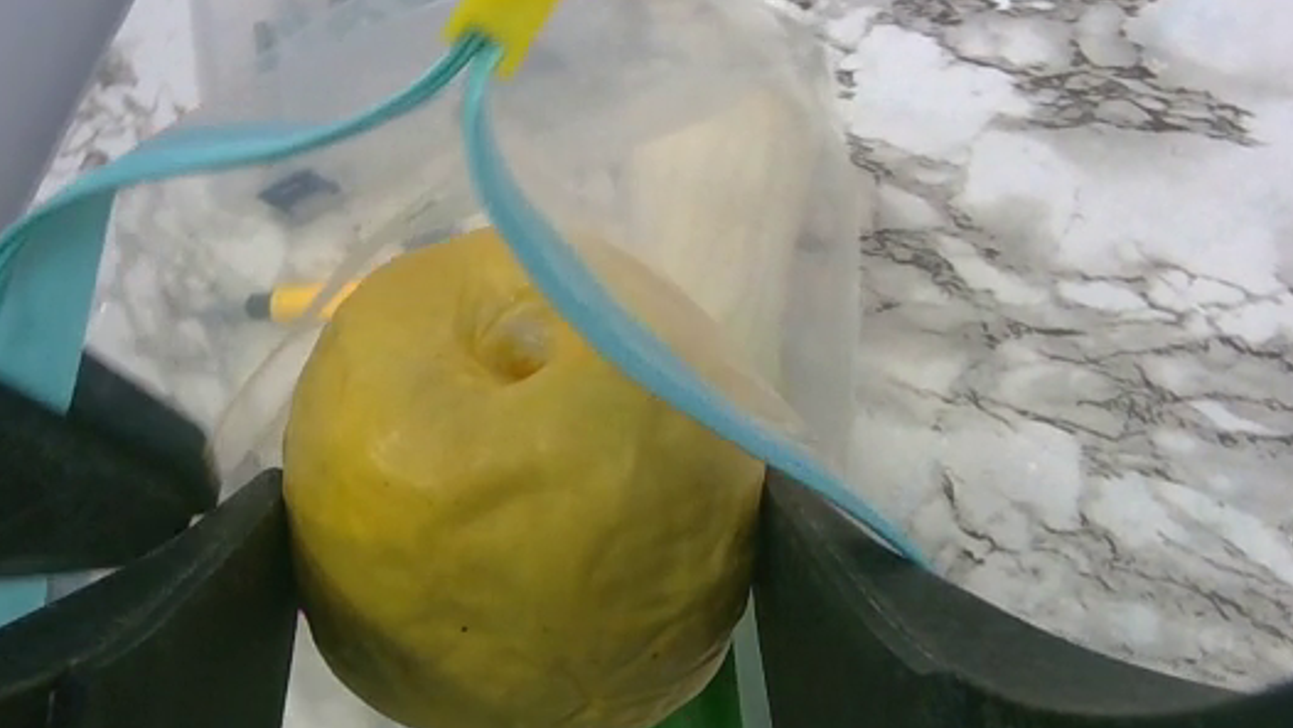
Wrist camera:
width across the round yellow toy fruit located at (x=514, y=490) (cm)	6.7
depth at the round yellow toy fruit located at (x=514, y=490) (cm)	10.9
